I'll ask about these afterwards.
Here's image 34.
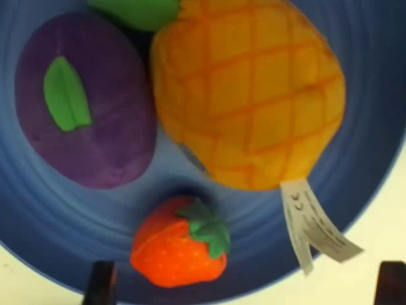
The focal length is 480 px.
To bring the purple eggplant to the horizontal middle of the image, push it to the right.
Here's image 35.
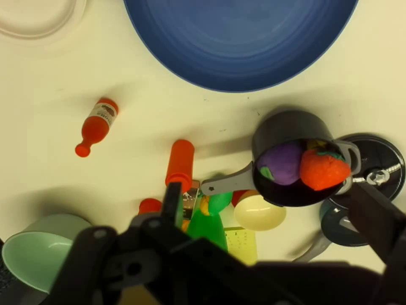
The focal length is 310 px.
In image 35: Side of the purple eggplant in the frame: right.
